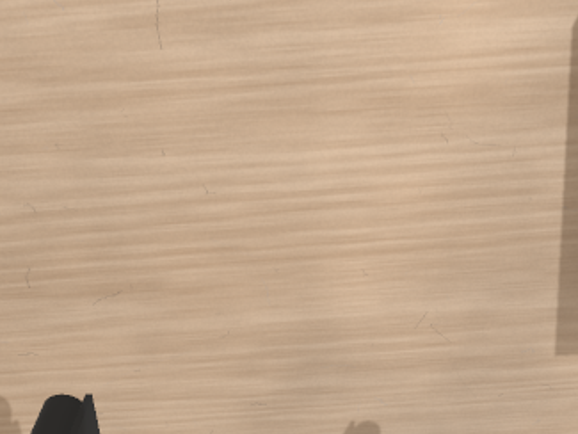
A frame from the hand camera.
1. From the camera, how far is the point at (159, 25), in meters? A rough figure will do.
around 0.23 meters
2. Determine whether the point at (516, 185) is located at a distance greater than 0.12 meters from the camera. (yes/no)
yes
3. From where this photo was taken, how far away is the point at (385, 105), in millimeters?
around 233 millimeters
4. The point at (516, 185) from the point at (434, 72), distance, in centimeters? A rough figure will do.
around 4 centimeters
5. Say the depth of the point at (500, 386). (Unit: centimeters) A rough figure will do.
around 28 centimeters
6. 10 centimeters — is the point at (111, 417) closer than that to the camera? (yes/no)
no
